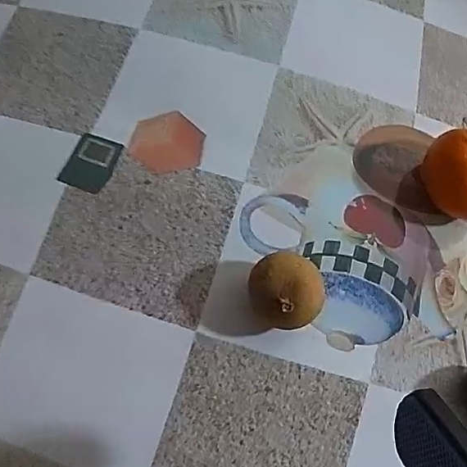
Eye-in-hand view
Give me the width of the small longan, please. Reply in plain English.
The physical width of the small longan comes out to 2.6 centimetres.
